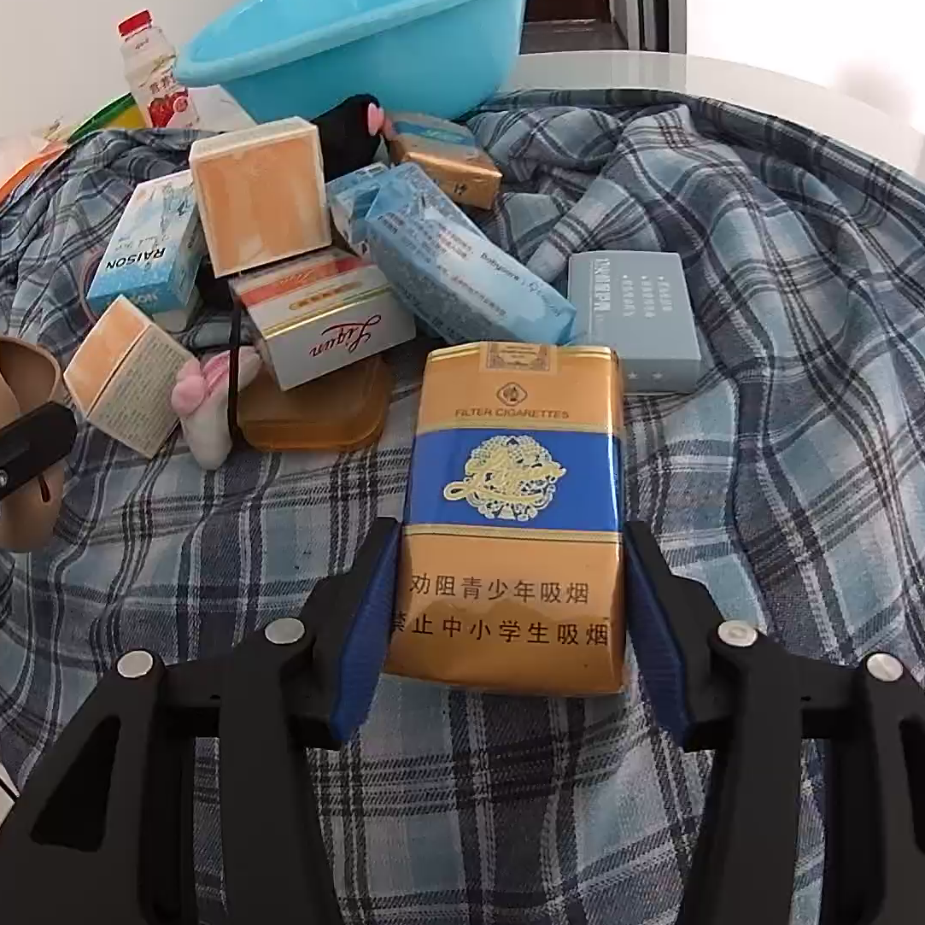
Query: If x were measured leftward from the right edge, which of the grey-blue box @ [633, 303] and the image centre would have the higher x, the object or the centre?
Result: The centre.
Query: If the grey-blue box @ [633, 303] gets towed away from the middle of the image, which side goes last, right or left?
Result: Left.
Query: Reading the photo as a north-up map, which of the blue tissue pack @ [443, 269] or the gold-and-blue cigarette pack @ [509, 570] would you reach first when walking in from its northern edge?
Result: The blue tissue pack.
